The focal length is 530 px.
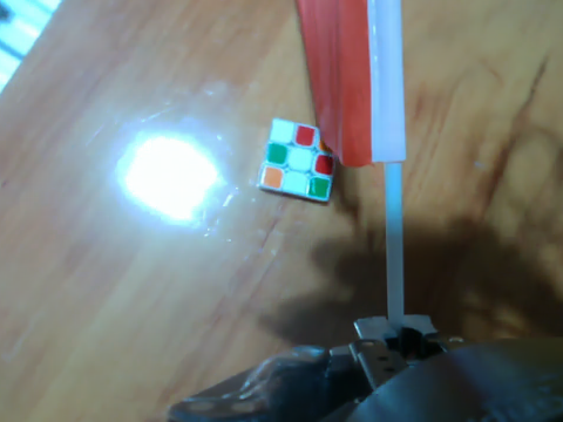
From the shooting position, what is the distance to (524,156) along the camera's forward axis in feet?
1.593

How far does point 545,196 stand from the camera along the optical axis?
48.8cm

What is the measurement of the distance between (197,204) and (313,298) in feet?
0.430

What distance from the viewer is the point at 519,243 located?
1.595ft

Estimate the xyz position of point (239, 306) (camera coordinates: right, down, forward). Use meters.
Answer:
(-0.036, 0.083, 0.464)

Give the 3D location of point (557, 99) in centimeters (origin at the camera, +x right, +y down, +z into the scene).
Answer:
(25.6, -10.4, 48.7)

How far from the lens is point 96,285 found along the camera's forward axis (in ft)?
1.488

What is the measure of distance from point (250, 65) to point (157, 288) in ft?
0.685

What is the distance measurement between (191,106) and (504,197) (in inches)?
11.59

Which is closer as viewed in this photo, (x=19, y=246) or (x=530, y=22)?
(x=19, y=246)

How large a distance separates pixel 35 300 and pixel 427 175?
1.161ft

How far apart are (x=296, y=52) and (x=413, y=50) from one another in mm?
106

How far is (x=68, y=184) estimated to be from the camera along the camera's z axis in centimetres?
45.1

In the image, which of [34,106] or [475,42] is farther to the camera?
[475,42]

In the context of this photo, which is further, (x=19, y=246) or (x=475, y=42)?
(x=475, y=42)

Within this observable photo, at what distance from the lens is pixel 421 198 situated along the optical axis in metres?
0.477

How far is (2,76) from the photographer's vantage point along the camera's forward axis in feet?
1.464

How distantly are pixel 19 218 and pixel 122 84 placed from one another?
140mm

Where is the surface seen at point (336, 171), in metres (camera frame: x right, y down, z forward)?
(0.049, -0.035, 0.470)

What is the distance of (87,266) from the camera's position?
1.486 feet

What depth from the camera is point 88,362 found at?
1.488 ft
